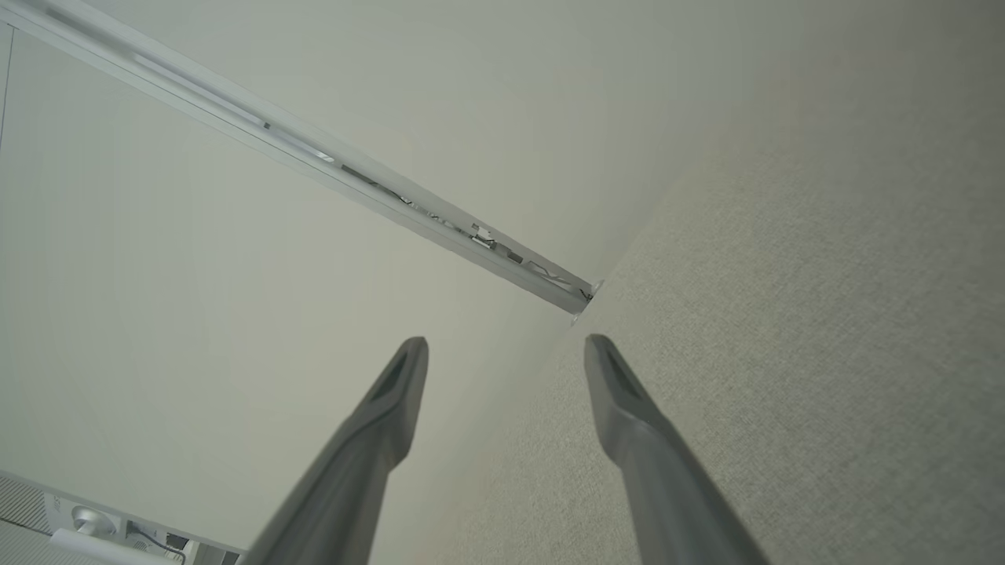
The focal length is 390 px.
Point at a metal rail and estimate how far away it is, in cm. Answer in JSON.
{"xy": [313, 165], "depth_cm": 64.1}
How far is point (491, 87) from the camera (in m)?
0.608
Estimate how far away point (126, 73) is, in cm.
55.3
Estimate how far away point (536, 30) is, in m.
0.580
